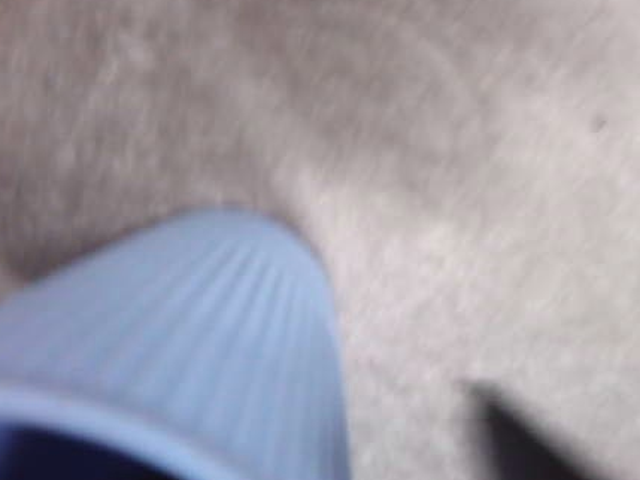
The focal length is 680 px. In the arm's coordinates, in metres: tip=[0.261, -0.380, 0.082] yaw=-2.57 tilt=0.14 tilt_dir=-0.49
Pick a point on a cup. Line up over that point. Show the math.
Cup: pixel (181, 346)
Where the gripper would land: (388, 303)
Gap right in the image ≈ -0.037 m
Gap up in the image ≈ 0.009 m (measured parallel to the ground, though from here the point appears below the landing spot)
Image right, in the arm's axes = (cos(yaw), sin(yaw)) = (cos(-2.57), sin(-2.57)) = (-0.841, -0.541)
Image up, in the arm's axes = (-sin(yaw), cos(yaw)) = (0.541, -0.841)
Move = gap right × image right + gap up × image up = -0.037 × (-0.841, -0.541) + 0.009 × (0.541, -0.841) = (0.036, 0.012) m
Goal = tip + move = (0.261, -0.380) + (0.036, 0.012) = (0.297, -0.368) m
Distance to move = √(0.036² + 0.012²) = 0.038 m
Lined up to begin with (within 0.02 m)? 0.038 ≥ 0.02, so no
